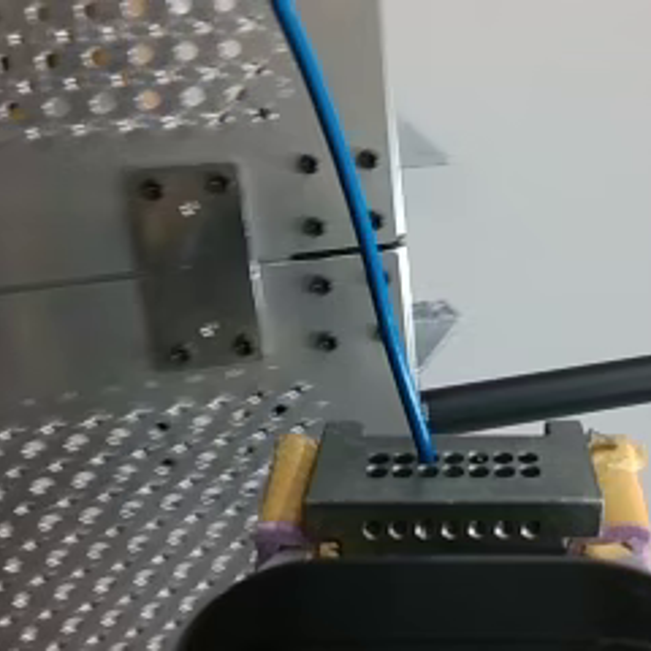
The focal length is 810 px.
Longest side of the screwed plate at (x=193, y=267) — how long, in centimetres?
Somewhere around 9.7 centimetres.
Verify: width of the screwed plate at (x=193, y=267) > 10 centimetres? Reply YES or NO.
NO
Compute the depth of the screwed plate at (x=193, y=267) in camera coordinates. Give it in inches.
The camera is 15.7 inches from the screwed plate at (x=193, y=267).
